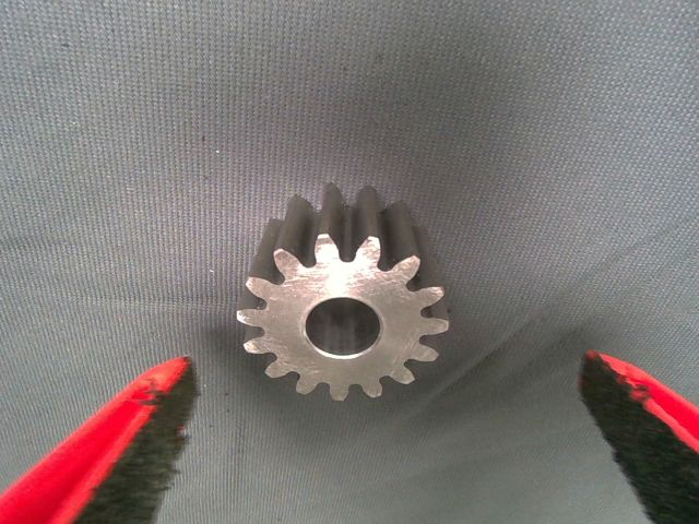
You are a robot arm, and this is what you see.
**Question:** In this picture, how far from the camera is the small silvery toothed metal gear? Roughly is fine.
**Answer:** 77 mm

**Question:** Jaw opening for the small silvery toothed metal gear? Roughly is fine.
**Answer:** 39 mm

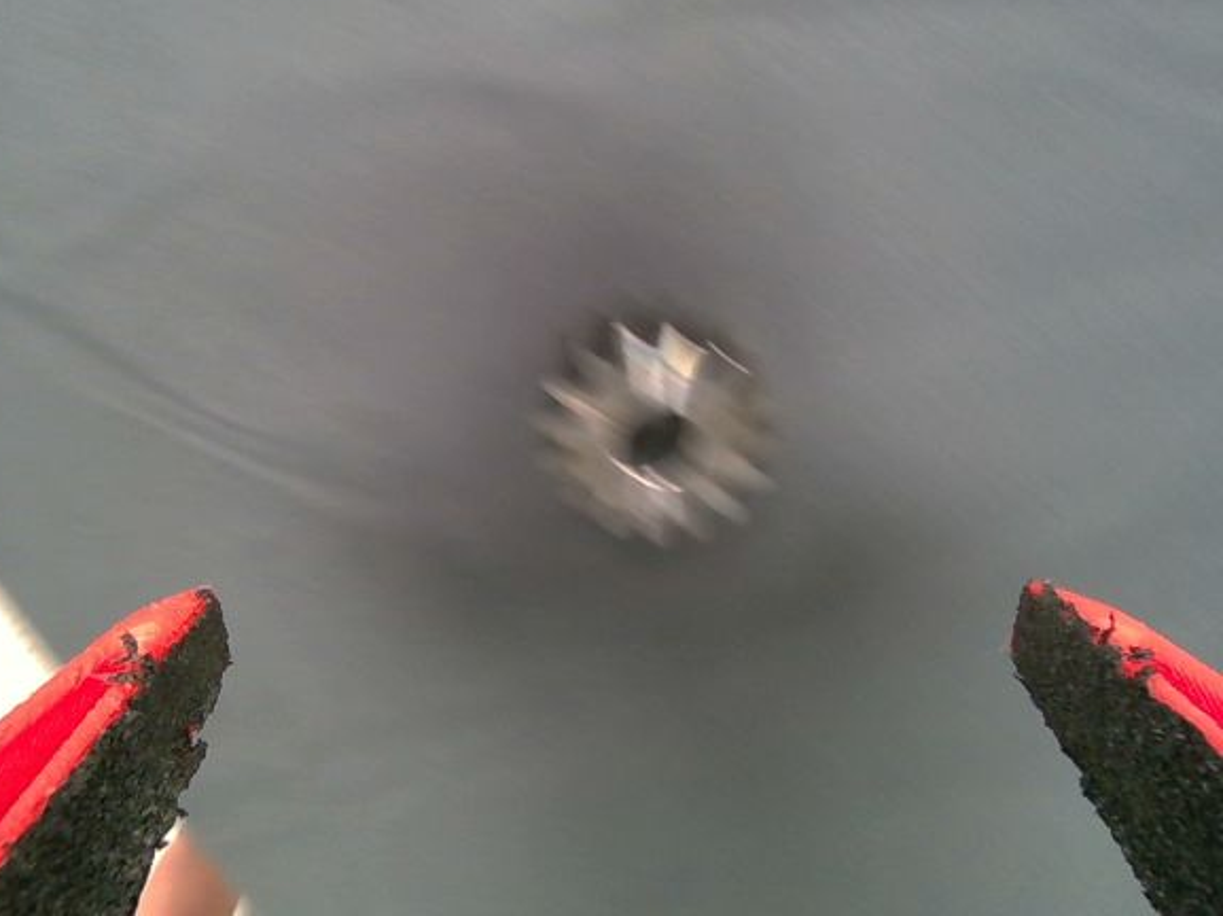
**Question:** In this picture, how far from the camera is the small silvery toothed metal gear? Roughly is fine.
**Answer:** 172 mm

